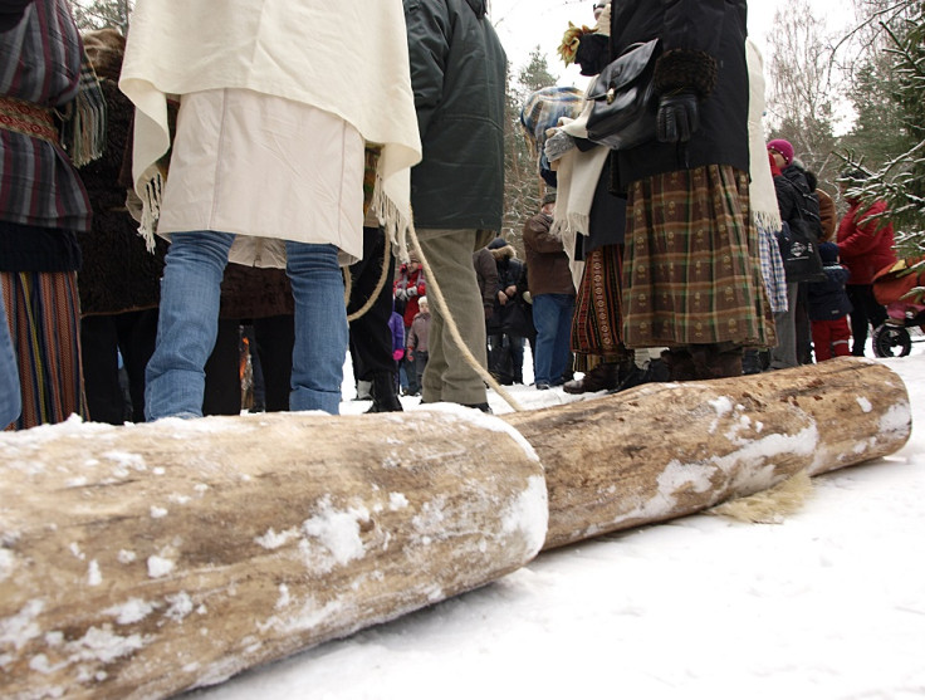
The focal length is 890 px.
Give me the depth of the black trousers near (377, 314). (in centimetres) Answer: 291
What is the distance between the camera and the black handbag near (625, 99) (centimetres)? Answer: 265
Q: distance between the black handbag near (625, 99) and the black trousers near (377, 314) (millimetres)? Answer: 1023
